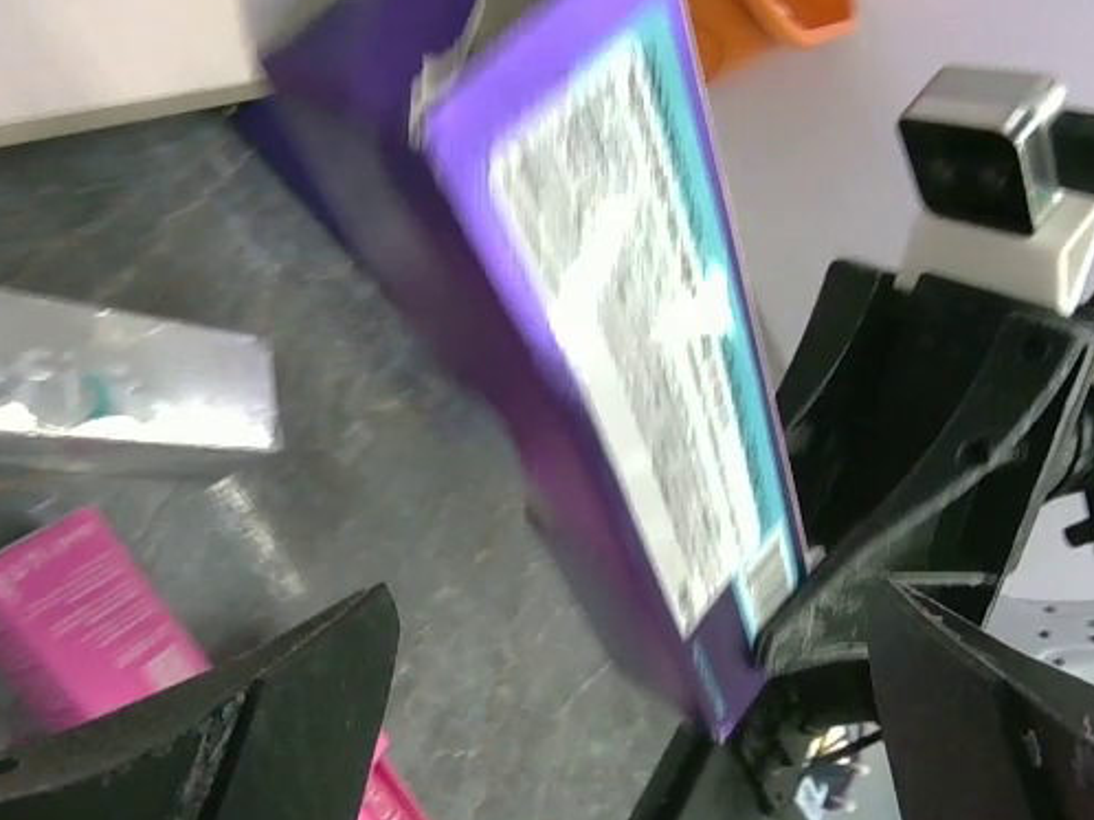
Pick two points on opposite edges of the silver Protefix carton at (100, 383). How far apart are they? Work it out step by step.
Actual size ≈ 5.2 cm
Edge pixels: (96, 470), (104, 308)
Size in the image = √((104 - 96)² + (470 - 308)²) = 162 px
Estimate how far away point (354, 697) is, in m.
0.129
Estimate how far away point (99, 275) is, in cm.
30.9
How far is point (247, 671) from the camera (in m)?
0.103
